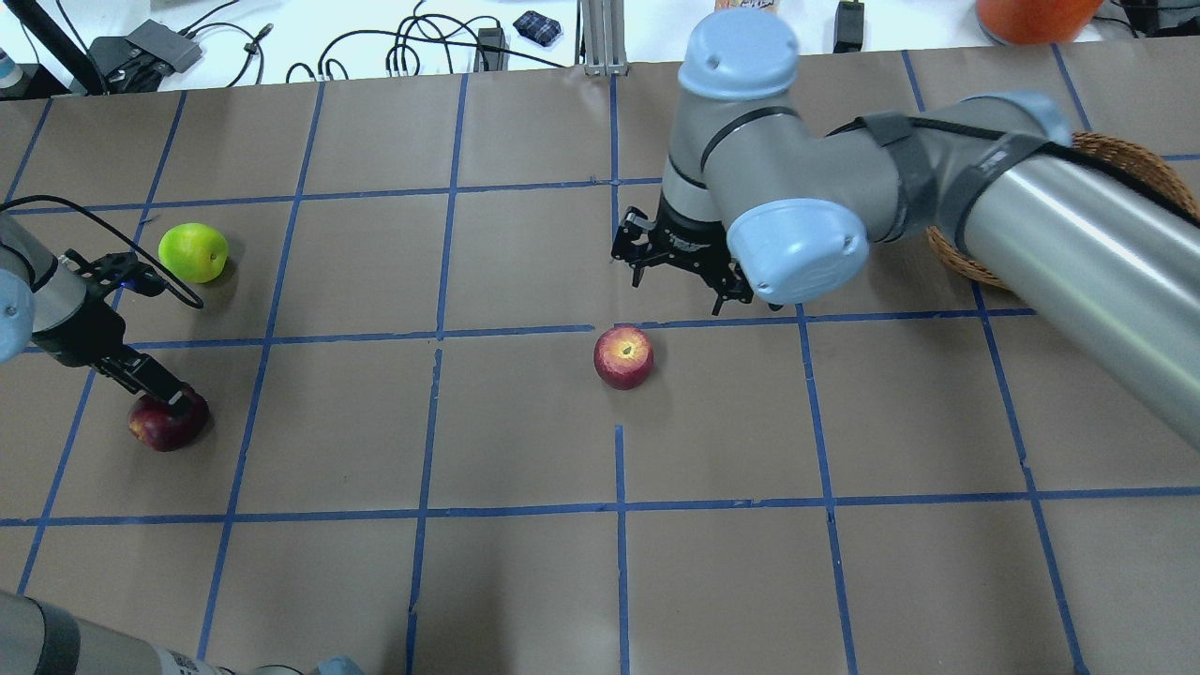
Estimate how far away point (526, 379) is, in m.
0.862
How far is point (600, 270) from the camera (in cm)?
91.8
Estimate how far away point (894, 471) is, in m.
0.782
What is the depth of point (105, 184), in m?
1.037
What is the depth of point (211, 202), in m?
1.008
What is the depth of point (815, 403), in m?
0.827
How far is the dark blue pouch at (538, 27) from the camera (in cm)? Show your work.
Edges: (519, 15), (558, 39)
Actual span ≈ 8.8 cm
Apparent span = √((558 − 519)² + (39 − 15)²) = 46 px
Focal length ≈ 650 px
Distance from the camera = focal length × actual span ÷ apparent span = 650 × 8.8 ÷ 46 = 124.3 cm
